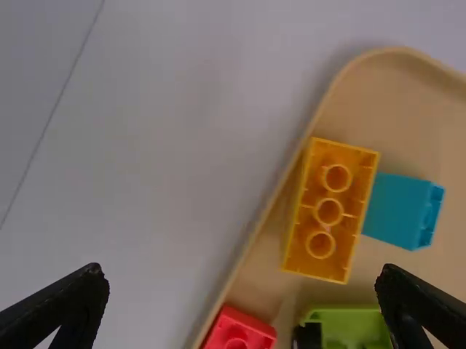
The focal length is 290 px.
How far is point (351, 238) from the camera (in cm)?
13.6
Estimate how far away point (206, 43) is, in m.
0.15
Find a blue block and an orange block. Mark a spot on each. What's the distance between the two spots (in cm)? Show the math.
Blue block: pixel (400, 210), depth ≈ 13.2 cm
Orange block: pixel (328, 211), depth ≈ 13.8 cm
Offset across the image ≈ 3.2 cm
Depth offset = 13.8 - 13.2 = 0.6 cm
Total distance = √(offset across the image² + depth offset²) = √(3.2² + 0.6²) = 3.3 cm
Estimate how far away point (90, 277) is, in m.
0.09
